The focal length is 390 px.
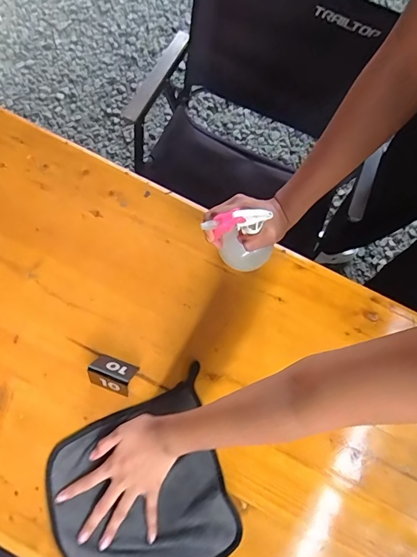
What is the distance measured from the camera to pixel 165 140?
974 mm

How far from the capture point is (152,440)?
0.522m

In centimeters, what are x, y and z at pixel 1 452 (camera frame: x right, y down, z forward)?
(-28.7, 24.1, 54.3)

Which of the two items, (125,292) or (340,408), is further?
(125,292)

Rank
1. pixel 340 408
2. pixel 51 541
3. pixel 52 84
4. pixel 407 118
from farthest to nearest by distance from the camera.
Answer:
1. pixel 52 84
2. pixel 51 541
3. pixel 407 118
4. pixel 340 408

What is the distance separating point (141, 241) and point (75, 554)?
44.1cm

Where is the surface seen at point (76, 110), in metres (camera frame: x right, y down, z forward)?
(-0.473, -0.599, 1.400)

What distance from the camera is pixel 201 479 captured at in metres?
0.548

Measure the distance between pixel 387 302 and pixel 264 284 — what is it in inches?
7.85

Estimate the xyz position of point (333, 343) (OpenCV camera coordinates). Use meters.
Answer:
(0.192, 0.101, 0.603)

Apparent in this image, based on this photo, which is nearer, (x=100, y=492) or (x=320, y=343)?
(x=100, y=492)

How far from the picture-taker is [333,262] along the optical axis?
4.246 feet

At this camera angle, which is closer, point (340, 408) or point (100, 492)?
point (340, 408)

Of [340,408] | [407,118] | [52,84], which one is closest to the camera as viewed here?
[340,408]

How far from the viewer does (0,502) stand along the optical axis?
528mm

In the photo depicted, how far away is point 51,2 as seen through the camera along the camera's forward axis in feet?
4.877

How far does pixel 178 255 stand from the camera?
0.625 metres

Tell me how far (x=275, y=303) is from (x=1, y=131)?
0.537 meters

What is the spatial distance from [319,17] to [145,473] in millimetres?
882

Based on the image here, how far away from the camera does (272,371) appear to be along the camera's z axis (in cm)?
58.5

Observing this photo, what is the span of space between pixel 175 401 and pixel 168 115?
114.3 cm

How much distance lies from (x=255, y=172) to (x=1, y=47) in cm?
113.1

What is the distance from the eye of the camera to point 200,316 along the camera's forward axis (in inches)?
23.83
